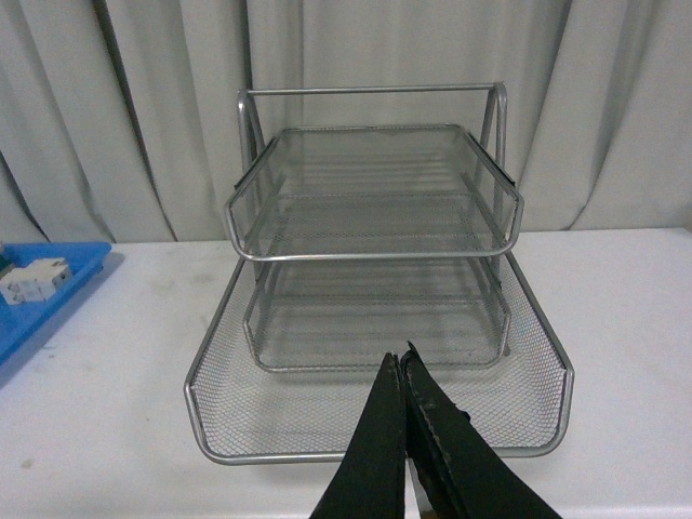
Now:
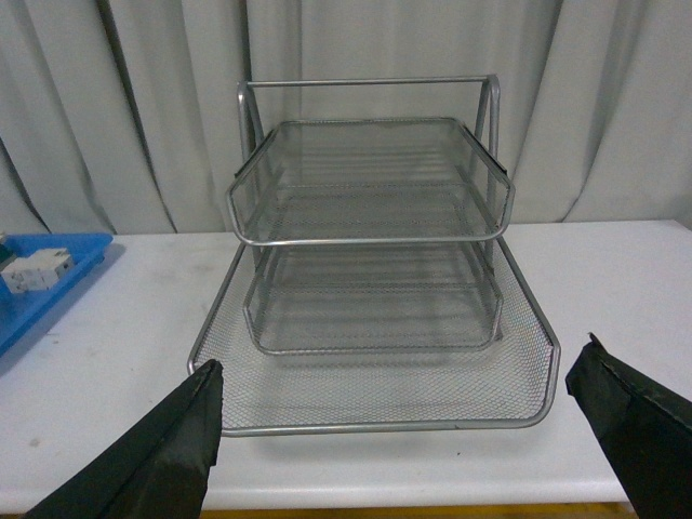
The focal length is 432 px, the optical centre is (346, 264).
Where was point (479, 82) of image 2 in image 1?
[485, 90]
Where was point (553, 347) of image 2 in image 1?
[565, 371]
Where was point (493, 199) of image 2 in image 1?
[500, 211]
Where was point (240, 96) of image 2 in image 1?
[240, 105]
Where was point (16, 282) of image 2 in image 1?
[12, 293]
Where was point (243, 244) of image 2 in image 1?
[243, 259]
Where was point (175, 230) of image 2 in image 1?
[175, 239]
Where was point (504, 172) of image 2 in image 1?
[512, 183]
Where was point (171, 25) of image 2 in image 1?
[170, 32]
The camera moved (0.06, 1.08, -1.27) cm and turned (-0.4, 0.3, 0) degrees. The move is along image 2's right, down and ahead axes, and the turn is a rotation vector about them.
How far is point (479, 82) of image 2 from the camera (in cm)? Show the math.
Match in image 1: (485, 90)
Lens distortion: small
Without the rotation = (485, 90) rotated by (0.4, -0.3, 0) degrees = (483, 87)
Parallax in y = 87 - 82 = 5 px, too small to triangulate
Estimated depth ~ 59.0 cm
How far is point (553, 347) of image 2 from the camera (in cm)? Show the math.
Match in image 1: (565, 371)
Lens distortion: small
Without the rotation = (565, 371) rotated by (0.4, -0.3, 0) degrees = (562, 368)
Parallax in y = 368 - 347 = 21 px
Pixels from centre = 368 - 264 = 104 px
Depth = (focal length * move down - pixels from centre * move ahead) / parallax = (432 * 1.08 - 104 * (-1.27)) / 21 = (466.56 - (-132.08)) / 21 = 598.64 / 21 = 28.5 cm
